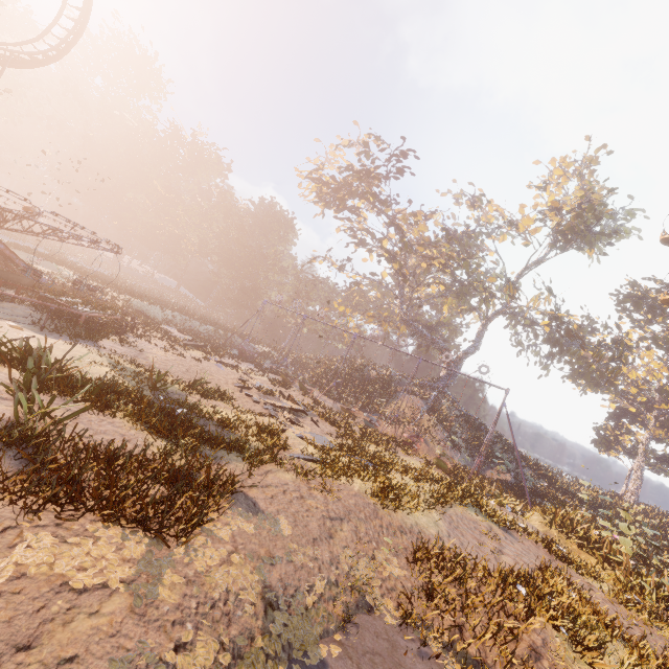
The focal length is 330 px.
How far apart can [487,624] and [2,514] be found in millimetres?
7934

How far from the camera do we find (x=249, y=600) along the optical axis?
4.55 metres

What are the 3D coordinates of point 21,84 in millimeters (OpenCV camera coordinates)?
(-45334, -36252, 48438)

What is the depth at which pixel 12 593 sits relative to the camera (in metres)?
3.26

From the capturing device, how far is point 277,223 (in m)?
71.3

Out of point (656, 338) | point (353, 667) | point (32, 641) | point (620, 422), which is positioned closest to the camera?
point (32, 641)

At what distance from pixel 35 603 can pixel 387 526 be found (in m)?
7.22

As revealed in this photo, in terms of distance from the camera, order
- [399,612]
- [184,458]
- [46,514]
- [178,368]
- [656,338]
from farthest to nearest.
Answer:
1. [656,338]
2. [178,368]
3. [184,458]
4. [399,612]
5. [46,514]

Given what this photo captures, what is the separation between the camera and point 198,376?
16.3 meters

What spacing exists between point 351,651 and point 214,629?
227 centimetres

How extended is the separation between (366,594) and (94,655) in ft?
15.1

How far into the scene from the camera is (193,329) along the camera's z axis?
36656 mm

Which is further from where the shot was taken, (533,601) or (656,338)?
(656,338)

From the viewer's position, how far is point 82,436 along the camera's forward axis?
5.80 metres

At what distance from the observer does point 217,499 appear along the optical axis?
242 inches

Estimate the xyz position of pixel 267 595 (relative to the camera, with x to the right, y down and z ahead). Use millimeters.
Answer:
(-965, 3731, 4785)

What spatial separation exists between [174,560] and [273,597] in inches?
59.6

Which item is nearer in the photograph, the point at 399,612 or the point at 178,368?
the point at 399,612

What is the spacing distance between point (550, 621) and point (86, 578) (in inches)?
326

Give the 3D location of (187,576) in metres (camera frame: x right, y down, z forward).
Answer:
(-1.91, 3.14, 4.34)

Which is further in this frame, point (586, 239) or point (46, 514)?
point (586, 239)

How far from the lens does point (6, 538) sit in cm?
377

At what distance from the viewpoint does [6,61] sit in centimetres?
2086
